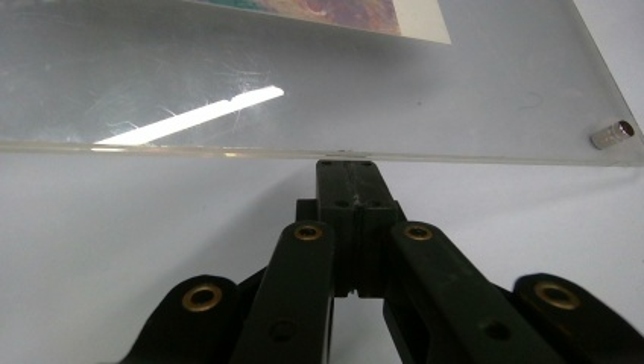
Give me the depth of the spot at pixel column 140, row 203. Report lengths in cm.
Around 11 cm.
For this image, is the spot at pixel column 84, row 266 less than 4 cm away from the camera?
No.
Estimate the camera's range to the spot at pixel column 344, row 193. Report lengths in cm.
Approximately 8 cm.
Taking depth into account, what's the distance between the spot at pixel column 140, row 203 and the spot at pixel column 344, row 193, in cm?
Estimated: 7 cm.
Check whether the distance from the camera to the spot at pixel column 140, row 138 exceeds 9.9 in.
No.
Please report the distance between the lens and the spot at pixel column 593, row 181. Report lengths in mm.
The depth is 143 mm.
